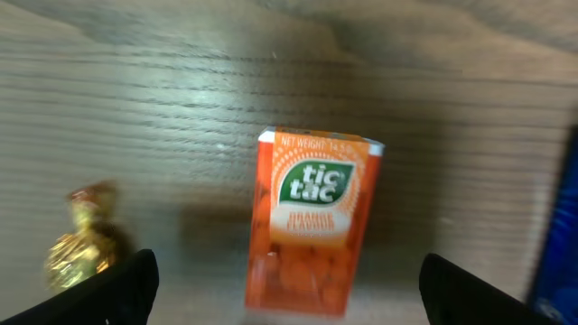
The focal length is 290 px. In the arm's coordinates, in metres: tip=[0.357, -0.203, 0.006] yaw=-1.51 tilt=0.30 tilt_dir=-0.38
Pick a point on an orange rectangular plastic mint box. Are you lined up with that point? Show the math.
Orange rectangular plastic mint box: at (312, 221)
Where the gripper would land: (283, 268)
Error right in the picture: about 0.009 m
Error up in the picture: about 0.017 m
Picture right, in the arm's axes = (cos(yaw), sin(yaw)) = (cos(-1.51), sin(-1.51)) = (0.061, -0.998)
Picture up, in the arm's axes = (-sin(yaw), cos(yaw)) = (0.998, 0.061)
Move = error right * picture right + error up * picture up = 0.009 * (0.061, -0.998) + 0.017 * (0.998, 0.061) = (0.018, -0.008) m
New position = tip + move = (0.357, -0.203) + (0.018, -0.008) = (0.375, -0.211) m
Length of the move = sqrt(0.018^2 + (-0.008)^2) = 0.01970 m
Lined up (within 0.02 m)? 0.01970 < 0.02, so yes
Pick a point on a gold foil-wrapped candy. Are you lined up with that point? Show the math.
Gold foil-wrapped candy: at (86, 238)
Where the gripper would land: (283, 268)
Error right in the picture: about -0.069 m
Error up in the picture: about 0.008 m
Picture right, in the arm's axes = (cos(yaw), sin(yaw)) = (cos(-1.51), sin(-1.51)) = (0.061, -0.998)
Picture up, in the arm's axes = (-sin(yaw), cos(yaw)) = (0.998, 0.061)
Move = error right * picture right + error up * picture up = -0.069 * (0.061, -0.998) + 0.008 * (0.998, 0.061) = (0.004, 0.069) m
New position = tip + move = (0.357, -0.203) + (0.004, 0.069) = (0.361, -0.134) m
Length of the move = sqrt(0.004^2 + 0.069^2) = 0.069 m
Lined up (within 0.02 m)? 0.069 >= 0.02, so no
